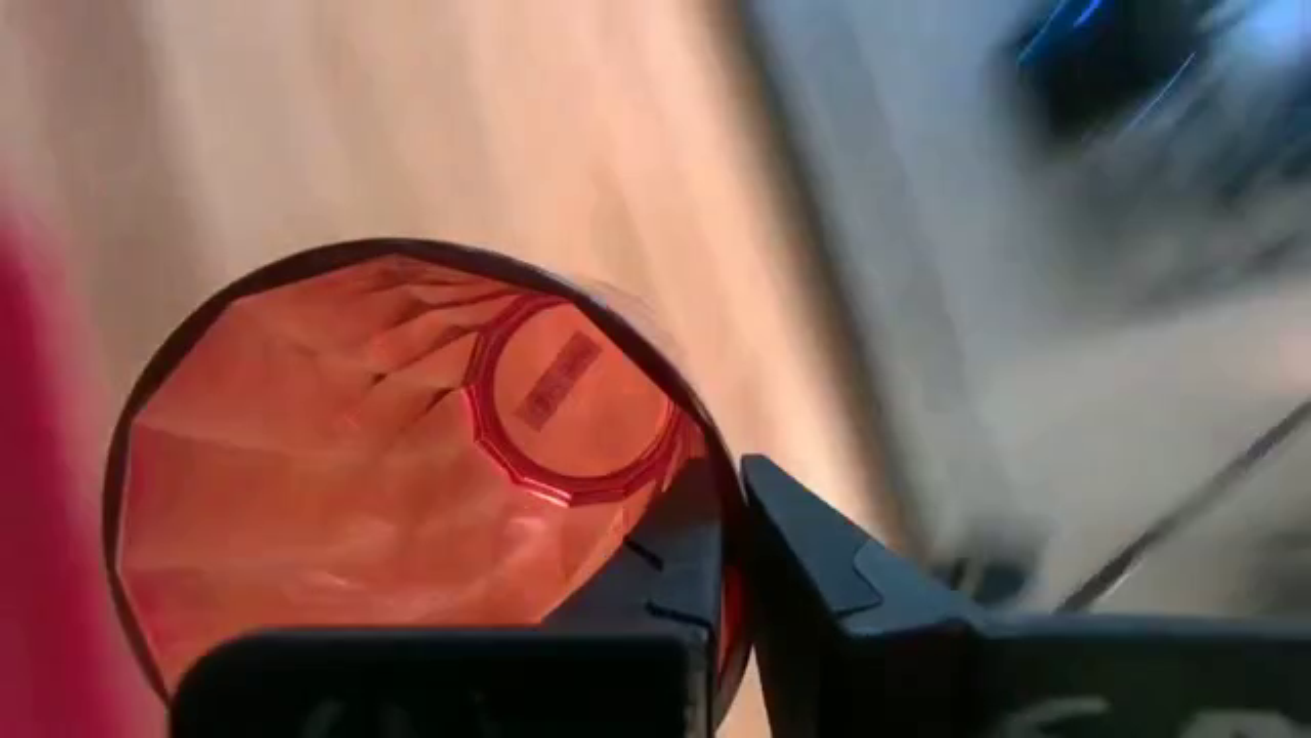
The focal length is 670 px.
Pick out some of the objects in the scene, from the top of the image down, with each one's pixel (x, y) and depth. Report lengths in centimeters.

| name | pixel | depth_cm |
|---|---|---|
| red object | [375, 433] | 13.8 |
| red object | [56, 671] | 20.5 |

